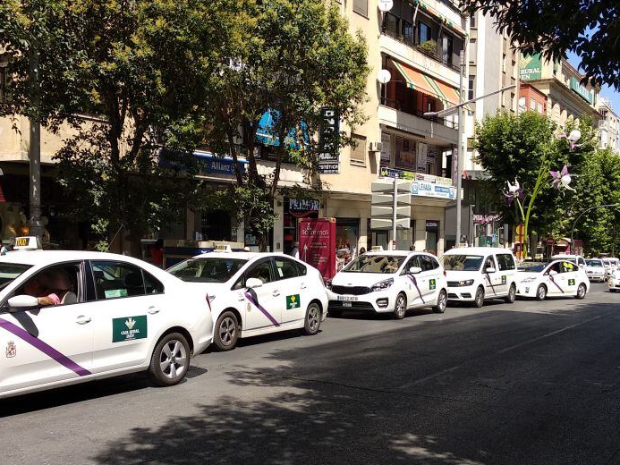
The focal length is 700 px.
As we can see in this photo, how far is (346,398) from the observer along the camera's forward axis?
305 inches

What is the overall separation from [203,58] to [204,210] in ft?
23.2

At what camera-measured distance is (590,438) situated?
654 centimetres

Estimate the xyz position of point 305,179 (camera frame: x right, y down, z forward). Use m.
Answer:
(-0.13, -1.44, 18.84)

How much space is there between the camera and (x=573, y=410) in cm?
760

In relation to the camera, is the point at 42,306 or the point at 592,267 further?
the point at 592,267

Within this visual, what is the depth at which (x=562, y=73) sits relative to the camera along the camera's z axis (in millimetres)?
62933

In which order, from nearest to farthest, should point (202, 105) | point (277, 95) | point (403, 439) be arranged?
point (403, 439) → point (202, 105) → point (277, 95)

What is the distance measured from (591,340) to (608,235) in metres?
50.9

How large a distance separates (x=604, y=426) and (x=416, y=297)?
407 inches

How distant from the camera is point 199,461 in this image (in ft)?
17.6

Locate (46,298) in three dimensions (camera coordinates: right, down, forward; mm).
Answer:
(-2678, 669, 6996)

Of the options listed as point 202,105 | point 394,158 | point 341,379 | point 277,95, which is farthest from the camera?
point 394,158

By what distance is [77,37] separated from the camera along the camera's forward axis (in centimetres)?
1276

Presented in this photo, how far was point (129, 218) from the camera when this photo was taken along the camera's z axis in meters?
13.5

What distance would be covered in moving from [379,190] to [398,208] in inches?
32.8

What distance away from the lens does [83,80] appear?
12559 millimetres

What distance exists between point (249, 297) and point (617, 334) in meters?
8.06

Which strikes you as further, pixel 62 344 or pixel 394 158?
pixel 394 158

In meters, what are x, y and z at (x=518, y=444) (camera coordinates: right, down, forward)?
(1.83, 1.87, 6.20)

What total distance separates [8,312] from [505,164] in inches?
1304

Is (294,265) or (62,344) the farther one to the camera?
(294,265)

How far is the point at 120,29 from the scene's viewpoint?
43.6 feet
